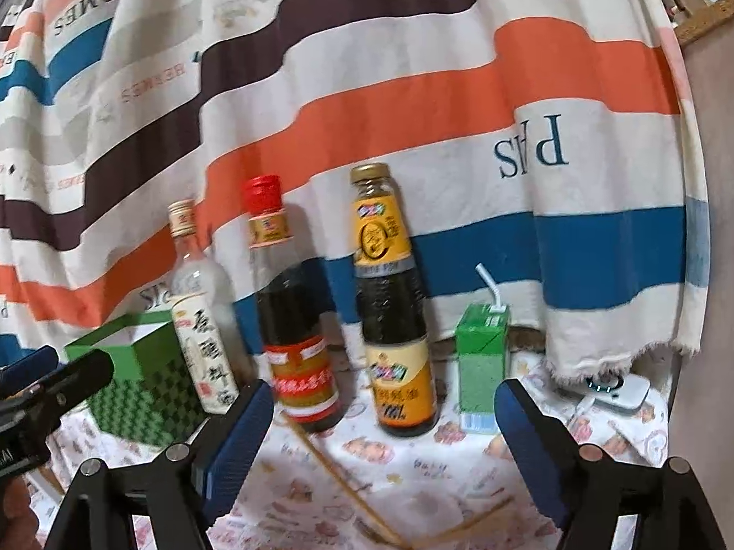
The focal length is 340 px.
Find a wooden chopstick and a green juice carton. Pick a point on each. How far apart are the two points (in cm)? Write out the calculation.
Wooden chopstick: pixel (361, 503), depth: about 26.4 cm
Green juice carton: pixel (481, 334), depth: about 26.4 cm
Offset in the image plane: about 18.6 cm
Depth offset = 26.4 - 26.4 = 0.0 cm
Straight-line distance = sqrt(offset in the image plane^2 + depth offset^2) = sqrt(18.6^2 + 0.0^2) = 18.6 cm
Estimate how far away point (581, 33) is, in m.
0.16
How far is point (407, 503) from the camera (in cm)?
29.8
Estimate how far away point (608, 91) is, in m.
0.18
